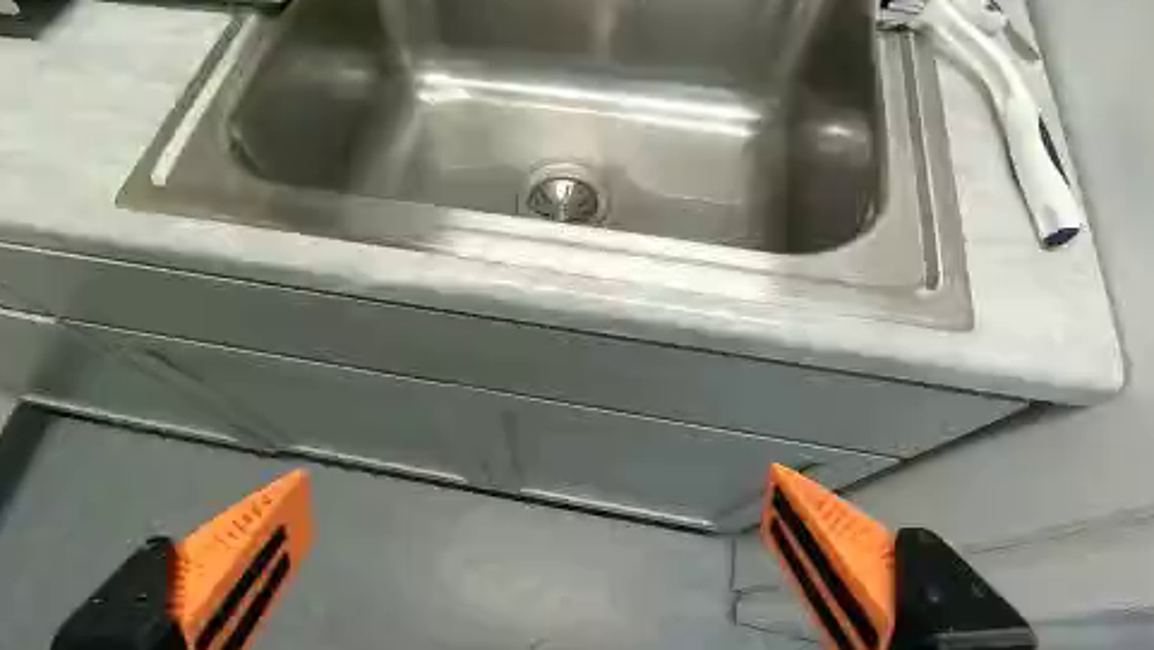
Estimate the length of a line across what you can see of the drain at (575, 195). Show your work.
Real span ≈ 9.5 cm
Endpoints: (526, 195), (603, 195)
Span in the image = 603 - 526 = 77 px
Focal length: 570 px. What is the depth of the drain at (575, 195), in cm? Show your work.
Depth = focal length * real span / span in the image = 570 * 9.5 / 77 = 70.3 cm
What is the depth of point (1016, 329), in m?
0.375
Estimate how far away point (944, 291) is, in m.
0.388
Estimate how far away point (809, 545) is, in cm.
14.9
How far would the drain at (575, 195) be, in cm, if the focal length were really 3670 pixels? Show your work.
Depth = focal length * real span / span in the image = 3670 * 9.5 / 77 = 452.8 cm
